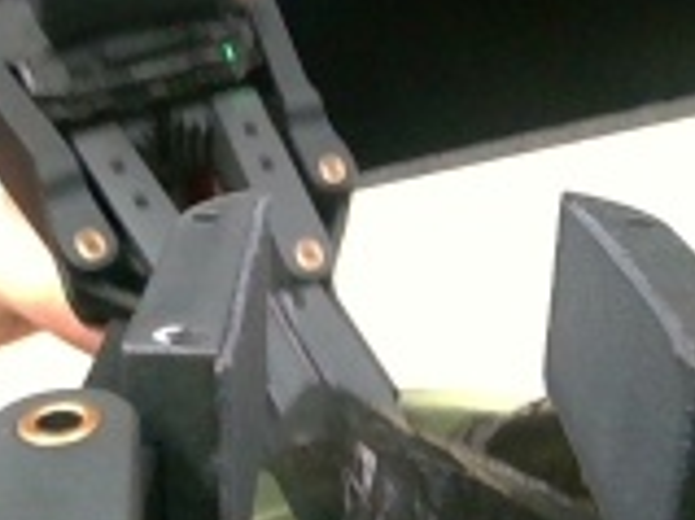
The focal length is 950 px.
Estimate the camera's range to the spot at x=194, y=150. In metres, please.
0.205 metres
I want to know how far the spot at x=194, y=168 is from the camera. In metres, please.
0.210 metres
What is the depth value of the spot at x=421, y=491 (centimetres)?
13.4 centimetres
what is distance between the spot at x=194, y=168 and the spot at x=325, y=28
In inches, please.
42.3 inches
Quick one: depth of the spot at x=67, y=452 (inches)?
2.6 inches
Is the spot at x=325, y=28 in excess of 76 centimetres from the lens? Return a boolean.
true
